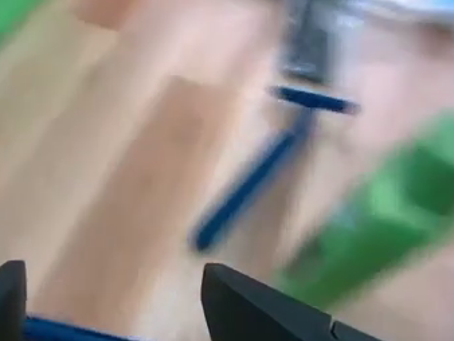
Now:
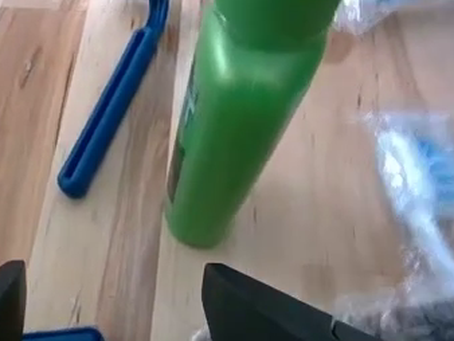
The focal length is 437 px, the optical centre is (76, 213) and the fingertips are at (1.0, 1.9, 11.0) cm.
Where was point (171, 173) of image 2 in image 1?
[292, 260]
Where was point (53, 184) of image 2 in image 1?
[183, 236]
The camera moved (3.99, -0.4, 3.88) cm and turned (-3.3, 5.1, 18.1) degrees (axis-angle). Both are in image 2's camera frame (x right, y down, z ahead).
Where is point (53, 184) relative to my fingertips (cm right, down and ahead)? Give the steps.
Match in image 1: (183, 236)
Lens distortion: small
Corrected for the turn = (183, 236) rotated by (3.3, -5.1, -18.1) degrees = (141, 183)
Parallax in x = 141 - 53 = 88 px
Pixels from centre = 141 - 76 = 65 px
Depth = (focal length * move right - pixels from centre * move ahead) / parallax = (437 * 3.99 - 65 * 3.88) / 88 = (1743.63 - 252.2) / 88 = 1491.43 / 88 = 16.9 cm
Right of the camera = (x - centre x) * depth / focal length = (53 - 76) * 16.9 / 437 = -0.9 cm
Down from the camera = (y - centre y) * depth / focal length = (184 - 213) * 16.9 / 437 = -1.1 cm
Offset = (right, down, depth) - fingertips = (-0.9, -1.1, 16.9) - (1.0, 1.9, 11.0) = (-1.9, -3.0, 5.9) cm
Is that point where the fingertips would close? no
